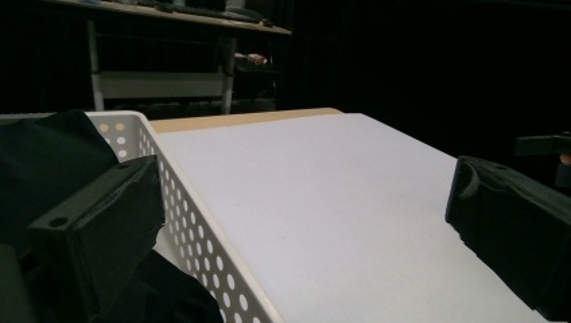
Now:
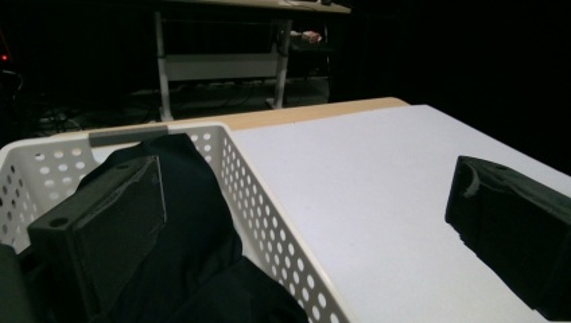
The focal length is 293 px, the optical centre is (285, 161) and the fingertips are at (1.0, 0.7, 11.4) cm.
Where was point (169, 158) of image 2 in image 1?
[61, 138]
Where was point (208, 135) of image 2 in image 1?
[121, 125]
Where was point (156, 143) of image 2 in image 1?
[44, 122]
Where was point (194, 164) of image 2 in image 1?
[93, 147]
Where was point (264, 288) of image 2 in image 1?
[173, 285]
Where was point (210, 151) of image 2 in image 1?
[125, 144]
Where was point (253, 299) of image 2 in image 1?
[155, 292]
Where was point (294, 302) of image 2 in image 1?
[207, 295]
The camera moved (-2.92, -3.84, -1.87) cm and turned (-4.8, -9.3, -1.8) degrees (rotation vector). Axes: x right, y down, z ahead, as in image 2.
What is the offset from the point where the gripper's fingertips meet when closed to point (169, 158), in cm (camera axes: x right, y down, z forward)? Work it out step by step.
In image 1: (61, 138)
Lens distortion: small
Without the rotation = (61, 138) rotated by (4.8, 9.3, 1.8) degrees = (128, 111)
Shift in y = 111 - 158 = -47 px
Pixels from centre = 111 - 161 = -50 px
Depth = (focal length · move down - pixels from centre · move ahead) / shift = (293 · (-3.84) - (-50) · (-1.87)) / (-47) = (-1125.12 - 93.5) / (-47) = -1218.62 / (-47) = 25.9 cm
Right of the camera = (x - centre x) · depth / focal length = (169 - 285) · 25.9 / 293 = -10.3 cm
Down from the camera = (y - centre y) · depth / focal length = (158 - 161) · 25.9 / 293 = -0.3 cm
From the fingertips = (right, down, depth) - fingertips = (-10.3, -0.3, 25.9) - (1.0, 0.7, 11.4) = (-11.3, -1.0, 14.5) cm
Would the fingertips close on that exact spot? no
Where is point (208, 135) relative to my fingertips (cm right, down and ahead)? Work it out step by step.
In image 1: (121, 125)
Lens distortion: small
Without the rotation = (121, 125) rotated by (4.8, 9.3, 1.8) degrees = (178, 99)
Shift in y = 99 - 135 = -36 px
Pixels from centre = 99 - 161 = -62 px
Depth = (focal length · move down - pixels from centre · move ahead) / shift = (293 · (-3.84) - (-62) · (-1.87)) / (-36) = (-1125.12 - 115.94) / (-36) = -1241.06 / (-36) = 34.5 cm
Right of the camera = (x - centre x) · depth / focal length = (208 - 285) · 34.5 / 293 = -9.1 cm
Down from the camera = (y - centre y) · depth / focal length = (135 - 161) · 34.5 / 293 = -3.1 cm
From the fingertips = (right, down, depth) - fingertips = (-9.1, -3.1, 34.5) - (1.0, 0.7, 11.4) = (-10.1, -3.8, 23.1) cm
Would the fingertips close on that exact spot? no
